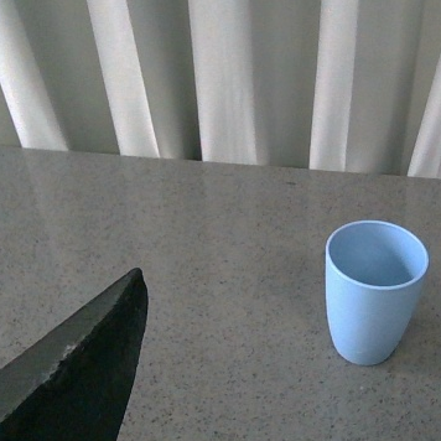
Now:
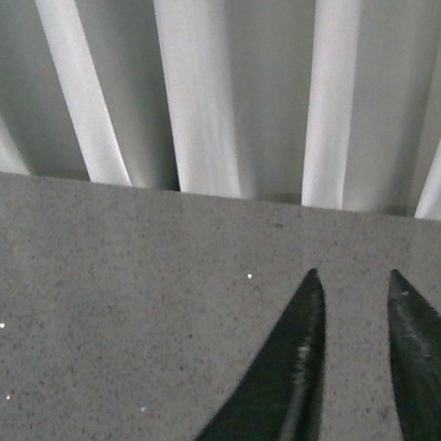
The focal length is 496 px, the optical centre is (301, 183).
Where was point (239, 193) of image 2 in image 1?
[255, 160]
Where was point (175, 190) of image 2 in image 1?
[197, 159]
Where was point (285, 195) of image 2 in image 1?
[294, 162]
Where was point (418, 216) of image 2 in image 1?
[410, 174]
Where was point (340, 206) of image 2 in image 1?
[343, 167]
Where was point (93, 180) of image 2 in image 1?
[124, 153]
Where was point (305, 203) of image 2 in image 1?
[312, 167]
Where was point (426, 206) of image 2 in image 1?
[417, 164]
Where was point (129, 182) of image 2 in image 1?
[157, 153]
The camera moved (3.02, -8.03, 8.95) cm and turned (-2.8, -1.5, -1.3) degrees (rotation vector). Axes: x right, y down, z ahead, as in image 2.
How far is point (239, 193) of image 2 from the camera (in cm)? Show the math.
Same point in image 1: (255, 160)
Lens distortion: small
With the camera's turn undone = (255, 160) rotated by (2.8, 1.5, 1.3) degrees = (269, 135)
Shift in y = 135 - 193 = -58 px
Pixels from centre = 135 - 183 = -48 px
Depth = (focal length * move down - pixels from centre * move ahead) / shift = (496 * (-8.03) - (-48) * 8.95) / (-58) = (-3982.88 - (-429.6)) / (-58) = -3553.28 / (-58) = 61.3 cm
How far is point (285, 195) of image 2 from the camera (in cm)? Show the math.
Same point in image 1: (294, 162)
Lens distortion: small
With the camera's turn undone = (294, 162) rotated by (2.8, 1.5, 1.3) degrees = (308, 138)
Shift in y = 138 - 195 = -57 px
Pixels from centre = 138 - 183 = -45 px
Depth = (focal length * move down - pixels from centre * move ahead) / shift = (496 * (-8.03) - (-45) * 8.95) / (-57) = (-3982.88 - (-402.75)) / (-57) = -3580.13 / (-57) = 62.8 cm
